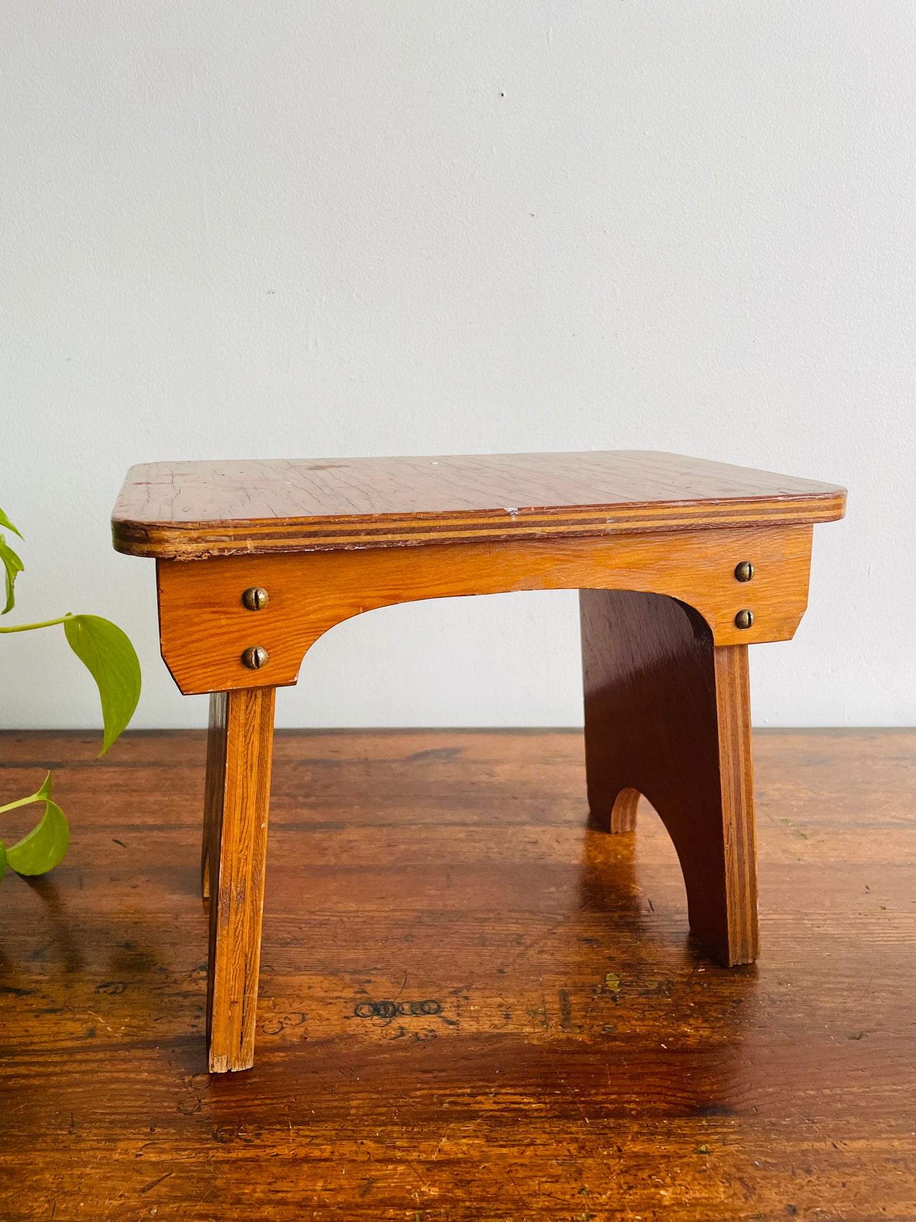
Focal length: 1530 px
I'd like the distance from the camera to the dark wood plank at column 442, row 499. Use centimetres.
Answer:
70.9
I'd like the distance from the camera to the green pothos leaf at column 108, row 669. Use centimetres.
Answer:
74.4
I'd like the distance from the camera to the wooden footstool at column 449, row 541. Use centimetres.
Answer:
67.9
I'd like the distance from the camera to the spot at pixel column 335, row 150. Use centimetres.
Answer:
105.8
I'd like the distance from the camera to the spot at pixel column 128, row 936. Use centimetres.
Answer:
81.5
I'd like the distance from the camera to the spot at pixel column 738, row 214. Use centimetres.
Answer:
109.9
